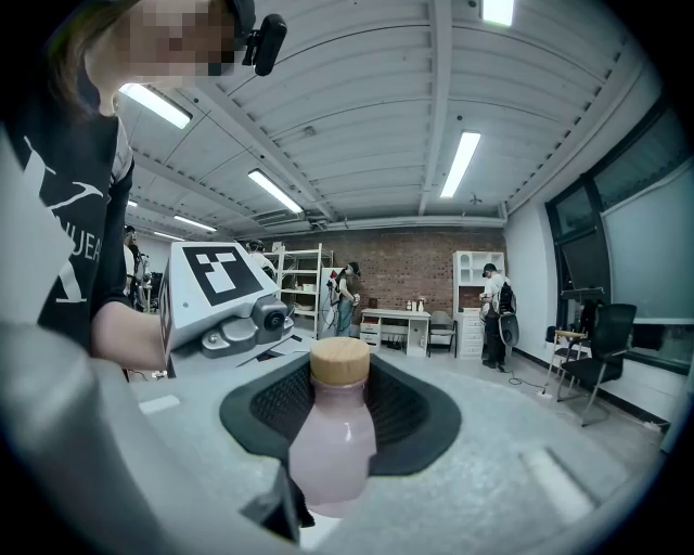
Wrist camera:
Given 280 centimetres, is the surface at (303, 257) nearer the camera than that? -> no
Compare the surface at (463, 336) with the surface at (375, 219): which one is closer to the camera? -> the surface at (463, 336)
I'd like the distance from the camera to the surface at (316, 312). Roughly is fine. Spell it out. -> two hundred ninety-eight centimetres
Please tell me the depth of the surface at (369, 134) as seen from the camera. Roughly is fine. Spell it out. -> one hundred fifty-four centimetres
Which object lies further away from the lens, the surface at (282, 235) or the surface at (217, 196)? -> the surface at (282, 235)
